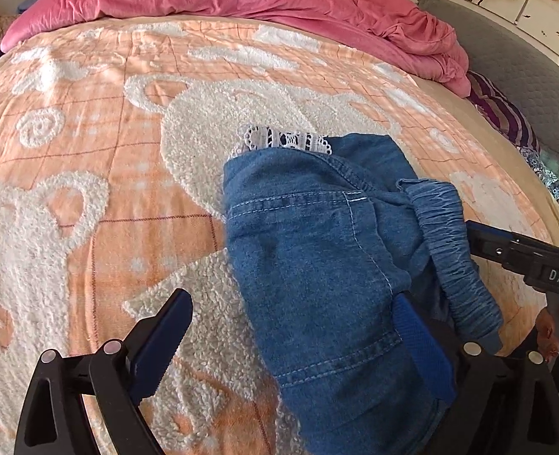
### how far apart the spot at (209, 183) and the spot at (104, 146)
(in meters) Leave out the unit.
0.105

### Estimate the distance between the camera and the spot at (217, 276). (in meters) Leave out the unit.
0.142

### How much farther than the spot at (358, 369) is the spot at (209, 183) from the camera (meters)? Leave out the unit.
0.086

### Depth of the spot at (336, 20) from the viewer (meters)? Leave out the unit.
0.597

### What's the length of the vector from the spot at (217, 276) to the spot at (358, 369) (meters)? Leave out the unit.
0.089

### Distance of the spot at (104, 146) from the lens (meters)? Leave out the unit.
0.175

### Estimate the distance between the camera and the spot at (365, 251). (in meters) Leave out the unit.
0.126

